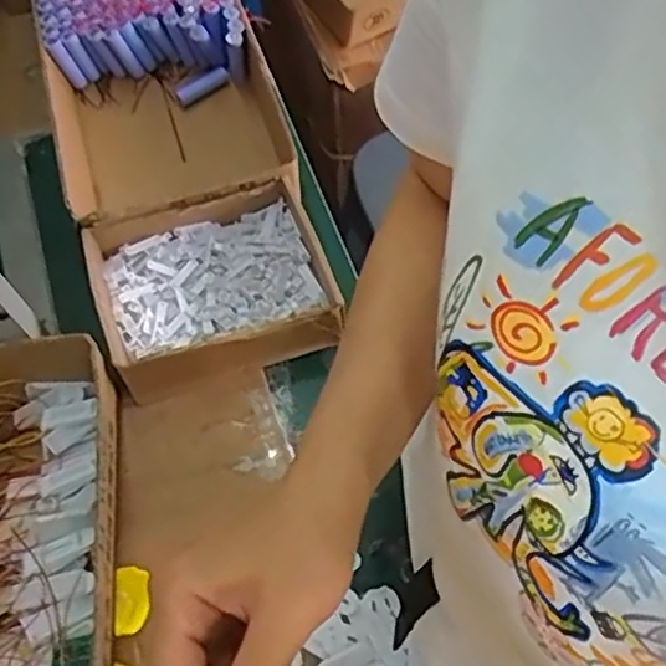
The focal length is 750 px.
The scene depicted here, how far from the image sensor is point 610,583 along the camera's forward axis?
0.785ft

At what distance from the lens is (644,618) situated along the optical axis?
23.0 cm

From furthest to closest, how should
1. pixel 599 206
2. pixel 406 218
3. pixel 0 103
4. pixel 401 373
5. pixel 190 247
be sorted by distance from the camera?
pixel 0 103, pixel 190 247, pixel 406 218, pixel 401 373, pixel 599 206

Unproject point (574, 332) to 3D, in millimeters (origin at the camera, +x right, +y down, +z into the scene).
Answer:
(79, 0, 242)

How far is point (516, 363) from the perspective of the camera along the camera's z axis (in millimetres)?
256

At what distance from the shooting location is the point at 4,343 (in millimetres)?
637

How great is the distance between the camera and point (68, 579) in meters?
0.560

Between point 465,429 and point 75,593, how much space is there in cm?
38.9

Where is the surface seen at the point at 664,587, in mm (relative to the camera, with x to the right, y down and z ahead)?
(100, 77, 221)

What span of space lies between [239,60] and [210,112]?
6.6 centimetres

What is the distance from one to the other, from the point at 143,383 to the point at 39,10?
1.430 feet

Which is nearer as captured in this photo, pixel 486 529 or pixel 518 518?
pixel 518 518

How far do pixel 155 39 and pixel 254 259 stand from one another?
284 mm

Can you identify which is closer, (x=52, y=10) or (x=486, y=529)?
(x=486, y=529)

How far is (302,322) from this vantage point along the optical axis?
684 millimetres

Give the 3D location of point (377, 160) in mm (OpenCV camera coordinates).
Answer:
(66, -255, 1122)

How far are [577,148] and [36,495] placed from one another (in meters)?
0.535

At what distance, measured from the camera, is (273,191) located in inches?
29.52

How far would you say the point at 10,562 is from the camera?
585 mm

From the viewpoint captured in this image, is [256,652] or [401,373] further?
[401,373]

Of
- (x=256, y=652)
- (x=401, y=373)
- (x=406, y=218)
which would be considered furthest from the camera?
(x=406, y=218)

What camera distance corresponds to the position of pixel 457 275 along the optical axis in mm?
275

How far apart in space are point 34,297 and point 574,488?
69.8cm
